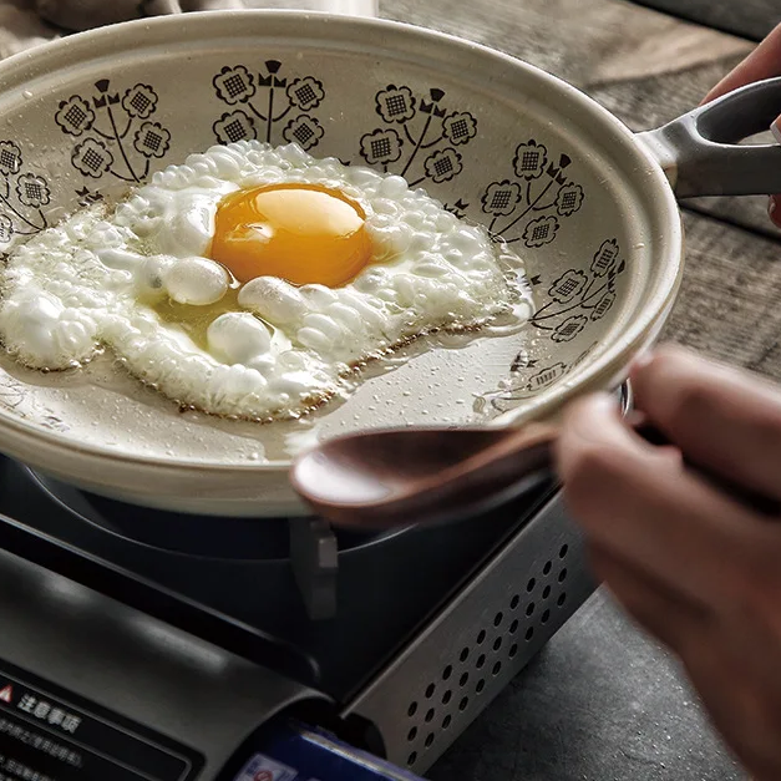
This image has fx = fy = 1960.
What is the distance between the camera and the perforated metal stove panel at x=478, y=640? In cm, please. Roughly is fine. 47 centimeters.
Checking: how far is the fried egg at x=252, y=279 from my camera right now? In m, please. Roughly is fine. 0.51 meters.
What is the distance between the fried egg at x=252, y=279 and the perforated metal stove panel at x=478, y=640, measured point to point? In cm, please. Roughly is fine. 11 centimeters.
